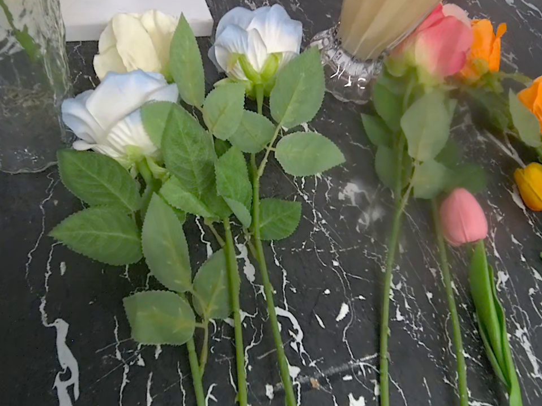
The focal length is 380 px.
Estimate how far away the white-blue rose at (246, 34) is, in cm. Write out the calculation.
Actual size: about 6.4 cm
Edges: (222, 17), (284, 63)
Size in pixels = sqrt((284 - 222)^2 + (63 - 17)^2) = 77 px
Distance from the camera = focal length * actual size / size in pixels = 380 * 6.4 / 77 = 31.6 cm
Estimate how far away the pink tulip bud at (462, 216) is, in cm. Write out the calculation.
Actual size: about 4.3 cm
Edges: (456, 189), (468, 242)
Size in pixels = sqrt((468 - 456)^2 + (242 - 189)^2) = 54 px
Distance from the camera = focal length * actual size / size in pixels = 380 * 4.3 / 54 = 30.3 cm
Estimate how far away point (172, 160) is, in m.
0.26
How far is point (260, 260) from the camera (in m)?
0.27
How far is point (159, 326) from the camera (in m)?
0.23
